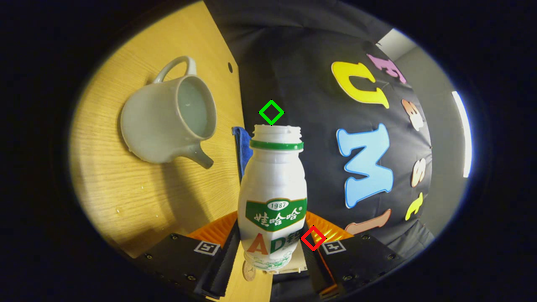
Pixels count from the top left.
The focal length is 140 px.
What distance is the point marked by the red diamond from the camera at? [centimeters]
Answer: About 7.7 centimeters
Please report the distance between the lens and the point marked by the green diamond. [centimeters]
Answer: About 52.6 centimeters
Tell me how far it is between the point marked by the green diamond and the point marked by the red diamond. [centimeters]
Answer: About 52.4 centimeters
